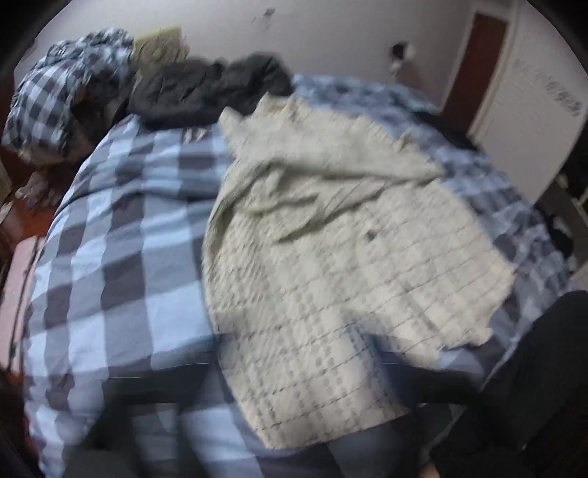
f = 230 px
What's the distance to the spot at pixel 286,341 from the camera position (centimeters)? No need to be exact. 23
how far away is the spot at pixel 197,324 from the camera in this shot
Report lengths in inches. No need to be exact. 9
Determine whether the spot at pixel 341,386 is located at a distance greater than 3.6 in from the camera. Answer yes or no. yes
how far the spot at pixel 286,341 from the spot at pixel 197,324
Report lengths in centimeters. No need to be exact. 10
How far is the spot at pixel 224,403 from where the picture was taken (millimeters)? 186
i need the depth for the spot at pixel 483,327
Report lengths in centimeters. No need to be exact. 25
